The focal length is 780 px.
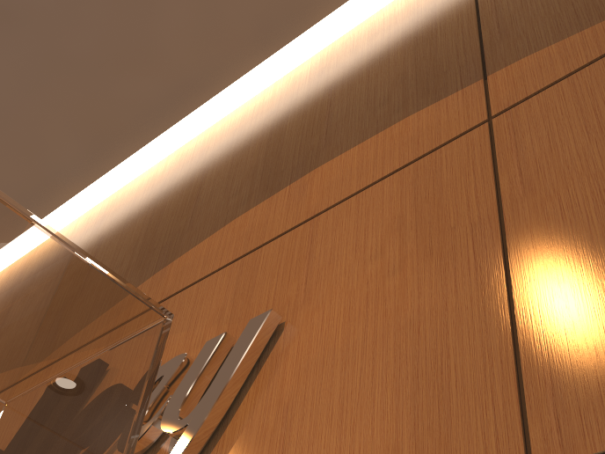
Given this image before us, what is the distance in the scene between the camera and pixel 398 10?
211cm

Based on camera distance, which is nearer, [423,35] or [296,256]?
[296,256]

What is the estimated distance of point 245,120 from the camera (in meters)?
2.39

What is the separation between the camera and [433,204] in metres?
1.47

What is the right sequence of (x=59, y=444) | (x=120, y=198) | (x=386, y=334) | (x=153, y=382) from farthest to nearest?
(x=120, y=198) > (x=386, y=334) > (x=153, y=382) > (x=59, y=444)

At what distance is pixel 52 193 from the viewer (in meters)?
2.80

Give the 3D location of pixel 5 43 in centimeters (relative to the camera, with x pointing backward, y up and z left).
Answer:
(-237, 55, 89)

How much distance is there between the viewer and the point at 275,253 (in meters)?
1.76

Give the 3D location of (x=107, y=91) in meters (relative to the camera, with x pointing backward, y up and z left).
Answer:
(-2.45, 0.43, 0.61)

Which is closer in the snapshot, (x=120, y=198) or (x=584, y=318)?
(x=584, y=318)

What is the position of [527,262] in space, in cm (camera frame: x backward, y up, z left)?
(-121, -6, -35)

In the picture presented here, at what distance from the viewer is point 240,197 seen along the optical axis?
2.08 metres

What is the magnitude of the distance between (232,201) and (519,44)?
34.1 inches

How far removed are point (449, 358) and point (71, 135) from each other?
179 cm

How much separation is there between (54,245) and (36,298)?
0.26 feet

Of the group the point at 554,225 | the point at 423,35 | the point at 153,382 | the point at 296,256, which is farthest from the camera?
the point at 423,35

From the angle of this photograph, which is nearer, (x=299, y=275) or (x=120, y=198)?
(x=299, y=275)

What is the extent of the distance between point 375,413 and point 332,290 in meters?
0.34

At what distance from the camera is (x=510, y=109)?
148cm

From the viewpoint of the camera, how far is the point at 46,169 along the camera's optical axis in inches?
107

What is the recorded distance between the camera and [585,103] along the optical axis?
134 centimetres

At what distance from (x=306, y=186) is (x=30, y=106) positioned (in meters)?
1.15

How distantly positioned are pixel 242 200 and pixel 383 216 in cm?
59
